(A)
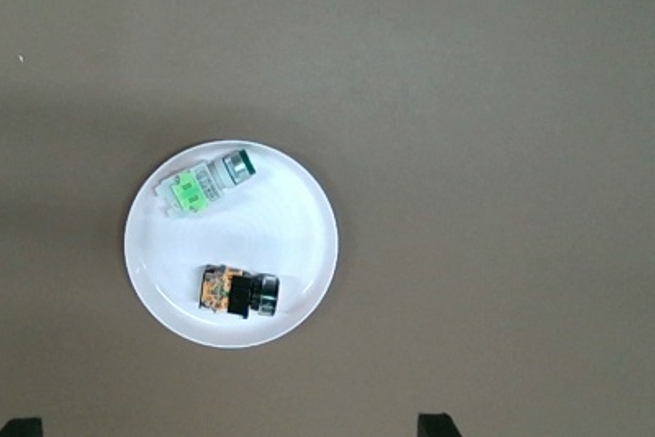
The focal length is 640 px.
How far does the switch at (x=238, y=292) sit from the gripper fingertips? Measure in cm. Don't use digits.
thirty-eight centimetres
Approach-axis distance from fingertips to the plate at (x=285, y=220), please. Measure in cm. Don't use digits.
forty centimetres
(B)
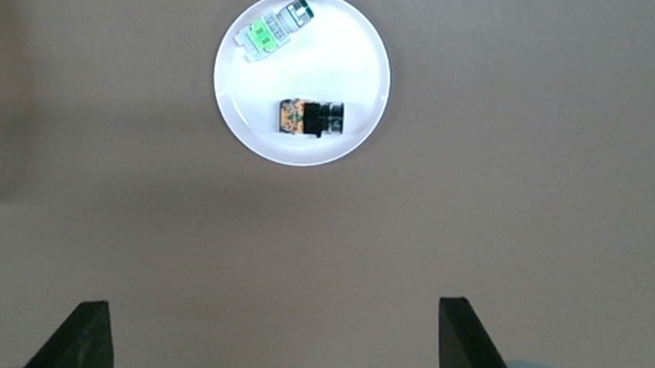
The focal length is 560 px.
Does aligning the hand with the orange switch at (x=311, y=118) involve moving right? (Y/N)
Y
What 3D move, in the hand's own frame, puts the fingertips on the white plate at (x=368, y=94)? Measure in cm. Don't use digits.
right: eight centimetres, up: two centimetres, forward: forty-four centimetres
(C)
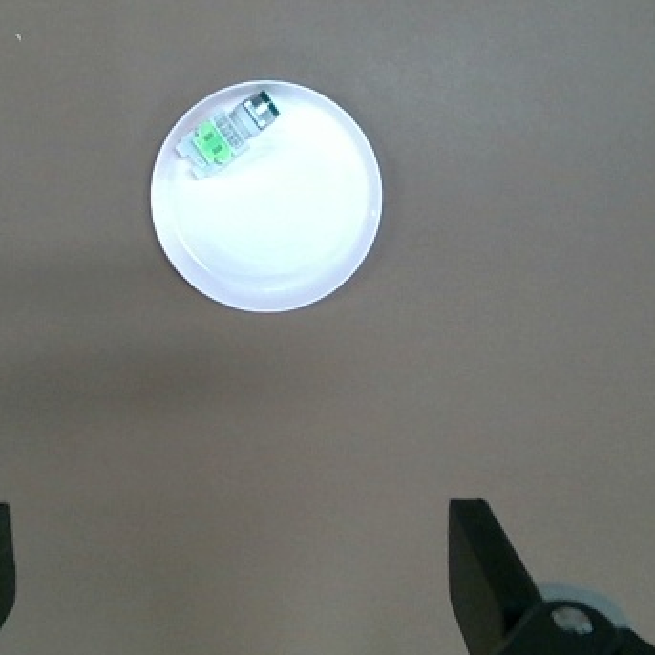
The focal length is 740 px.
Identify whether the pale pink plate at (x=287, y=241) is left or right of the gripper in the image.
right
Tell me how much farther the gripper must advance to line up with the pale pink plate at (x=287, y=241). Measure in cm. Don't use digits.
forty-five centimetres
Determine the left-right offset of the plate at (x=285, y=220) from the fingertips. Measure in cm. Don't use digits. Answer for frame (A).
right: three centimetres
